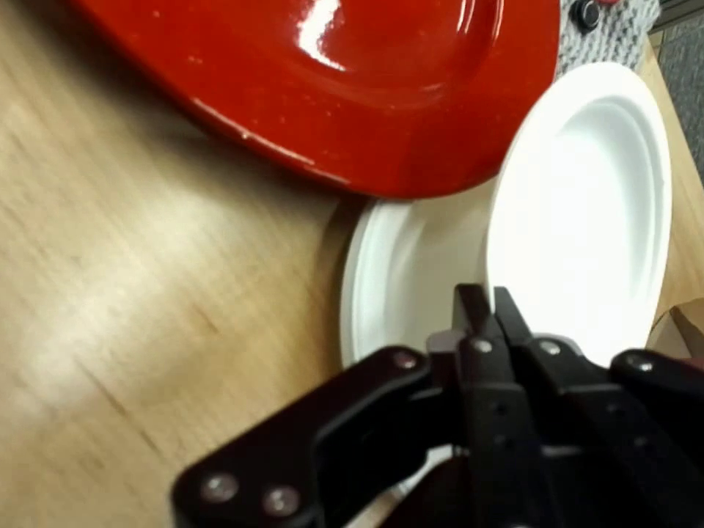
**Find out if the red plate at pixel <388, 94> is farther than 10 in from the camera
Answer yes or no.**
No

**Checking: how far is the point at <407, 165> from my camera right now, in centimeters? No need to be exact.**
18 cm

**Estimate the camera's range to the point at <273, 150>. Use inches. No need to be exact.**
6 in

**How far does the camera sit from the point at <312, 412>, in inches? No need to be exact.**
4 in

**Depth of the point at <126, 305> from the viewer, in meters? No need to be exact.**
0.15 m

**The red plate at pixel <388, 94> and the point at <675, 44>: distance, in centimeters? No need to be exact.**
322 cm

